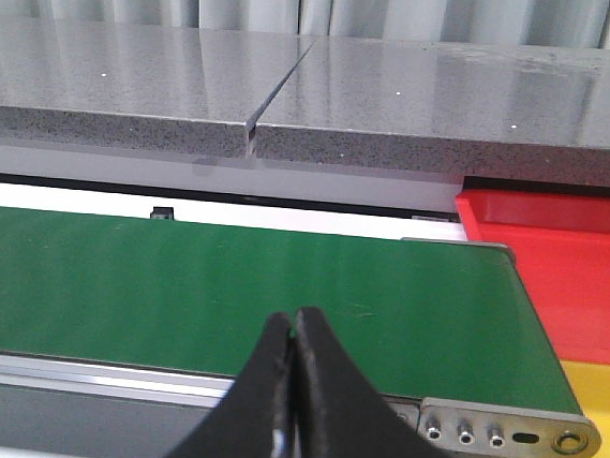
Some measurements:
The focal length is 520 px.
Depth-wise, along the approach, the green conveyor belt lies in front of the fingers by 16.2 centimeters.
